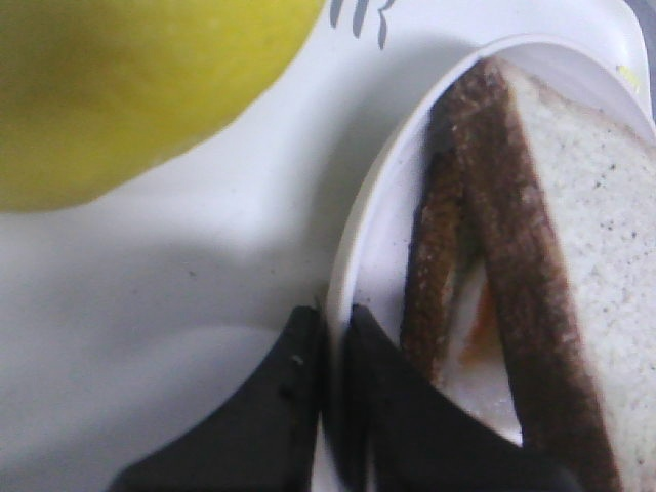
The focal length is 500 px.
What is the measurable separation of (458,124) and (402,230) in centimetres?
3.5

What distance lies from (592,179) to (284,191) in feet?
0.296

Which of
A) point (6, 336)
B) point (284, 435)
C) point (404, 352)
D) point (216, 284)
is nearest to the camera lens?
point (284, 435)

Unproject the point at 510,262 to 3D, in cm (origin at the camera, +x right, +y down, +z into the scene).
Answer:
(4.7, 1.0, 13.0)

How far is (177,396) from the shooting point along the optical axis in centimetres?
11.6

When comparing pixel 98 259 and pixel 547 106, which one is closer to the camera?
pixel 98 259

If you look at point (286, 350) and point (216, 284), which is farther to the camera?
point (216, 284)

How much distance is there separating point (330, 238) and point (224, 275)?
0.124 ft

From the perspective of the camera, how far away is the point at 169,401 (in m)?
0.115

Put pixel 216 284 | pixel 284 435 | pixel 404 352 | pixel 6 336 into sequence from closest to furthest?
pixel 284 435, pixel 6 336, pixel 216 284, pixel 404 352

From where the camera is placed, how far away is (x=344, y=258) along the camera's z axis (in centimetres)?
11.8

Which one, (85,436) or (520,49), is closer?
(85,436)

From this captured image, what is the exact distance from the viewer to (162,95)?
0.216 feet

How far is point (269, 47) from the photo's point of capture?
0.238 ft

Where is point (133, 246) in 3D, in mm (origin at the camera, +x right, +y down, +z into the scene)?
(-43, 5, 112)

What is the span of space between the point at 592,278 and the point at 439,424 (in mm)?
83

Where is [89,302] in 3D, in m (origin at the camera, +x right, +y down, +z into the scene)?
(-0.050, 0.017, 0.105)

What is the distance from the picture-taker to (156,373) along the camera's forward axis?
0.372 ft

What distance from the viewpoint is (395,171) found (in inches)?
5.88

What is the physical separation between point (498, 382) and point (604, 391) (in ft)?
0.111

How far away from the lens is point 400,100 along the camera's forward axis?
18.0cm

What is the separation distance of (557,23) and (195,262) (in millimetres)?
241

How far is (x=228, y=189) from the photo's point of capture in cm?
12.9
